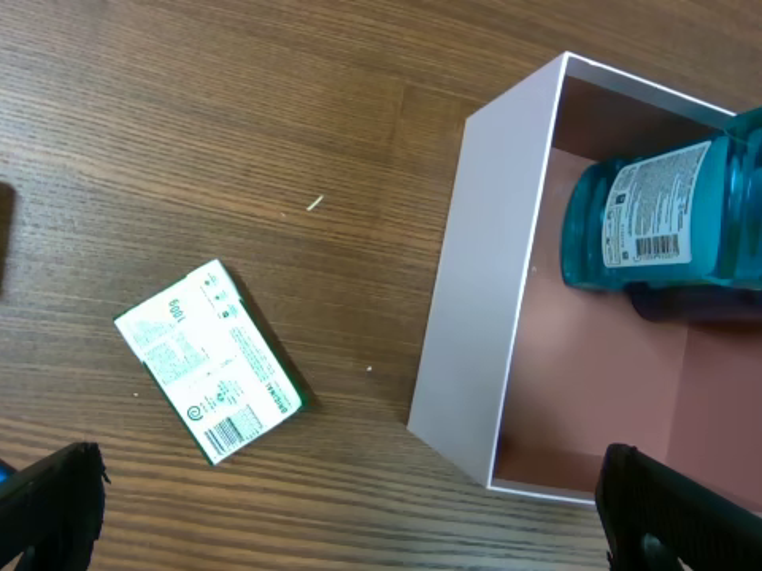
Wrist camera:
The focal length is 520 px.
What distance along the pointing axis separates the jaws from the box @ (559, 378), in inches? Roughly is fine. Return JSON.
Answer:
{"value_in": 8}
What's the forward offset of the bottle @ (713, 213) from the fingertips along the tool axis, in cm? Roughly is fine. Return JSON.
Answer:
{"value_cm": 14}
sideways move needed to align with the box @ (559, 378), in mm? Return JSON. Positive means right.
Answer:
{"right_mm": 130}
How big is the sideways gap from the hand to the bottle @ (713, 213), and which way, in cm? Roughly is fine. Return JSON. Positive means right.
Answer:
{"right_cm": 16}
